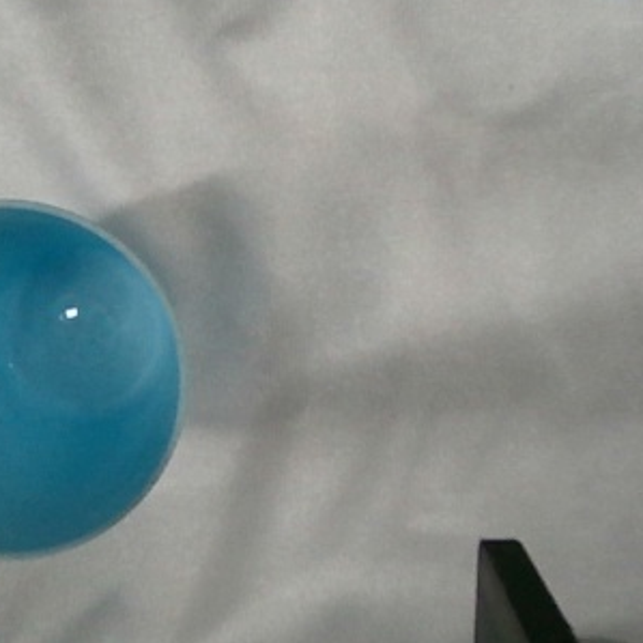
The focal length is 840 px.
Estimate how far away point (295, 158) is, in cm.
25.6
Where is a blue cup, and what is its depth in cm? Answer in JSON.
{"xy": [9, 375], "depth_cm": 25.5}
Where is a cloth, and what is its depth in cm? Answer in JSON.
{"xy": [506, 80], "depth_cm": 25.8}
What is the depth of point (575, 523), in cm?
26.1
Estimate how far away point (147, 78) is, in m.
0.253
